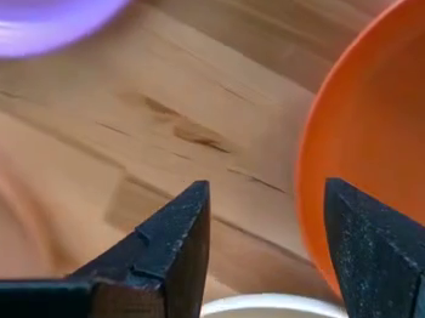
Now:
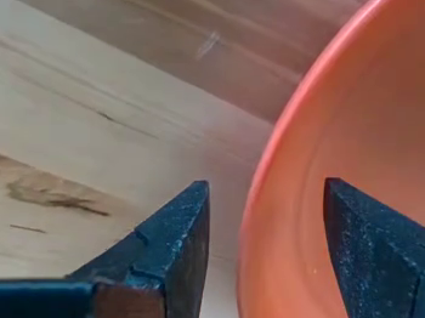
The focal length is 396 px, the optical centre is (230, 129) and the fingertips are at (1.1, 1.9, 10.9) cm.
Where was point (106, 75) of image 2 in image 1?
[232, 68]
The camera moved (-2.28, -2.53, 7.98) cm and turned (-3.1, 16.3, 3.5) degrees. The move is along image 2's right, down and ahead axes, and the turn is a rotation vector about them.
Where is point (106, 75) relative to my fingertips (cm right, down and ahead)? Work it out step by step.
In image 1: (232, 68)
Lens distortion: small
Without the rotation = (232, 68) rotated by (3.1, -16.3, -3.5) degrees = (111, 46)
Parallax in y = 46 - 75 = -29 px
Pixels from centre = 46 - 129 = -83 px
Depth = (focal length · move down - pixels from centre · move ahead) / parallax = (396 · (-2.53) - (-83) · 7.98) / (-29) = (-1001.88 - (-662.34)) / (-29) = -339.54 / (-29) = 11.7 cm
Right of the camera = (x - centre x) · depth / focal length = (106 - 230) · 11.7 / 396 = -3.7 cm
Down from the camera = (y - centre y) · depth / focal length = (75 - 129) · 11.7 / 396 = -1.6 cm
Offset = (right, down, depth) - fingertips = (-3.7, -1.6, 11.7) - (1.1, 1.9, 10.9) = (-4.8, -3.5, 0.8) cm
If I closed now, would that point be between the fingertips? no
